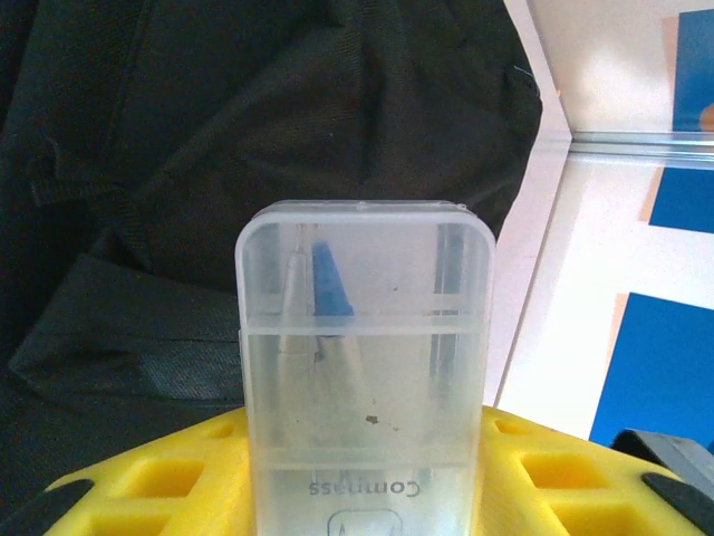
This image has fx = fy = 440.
(1) From the camera's point of view, is the spot at column 106, row 325 more than 6.7 inches away?
Solution: no
(2) Looking at this photo, what's the depth of the spot at column 141, row 77? Answer in inches. Tell me briefly.
Solution: The estimated depth of the spot at column 141, row 77 from the camera is 5.3 inches.
(3) Could you work out the distance between the spot at column 129, row 173 and the spot at column 364, row 124? Answer in inches. Tell me briefly.
Solution: The spot at column 129, row 173 and the spot at column 364, row 124 are 3.6 inches apart.
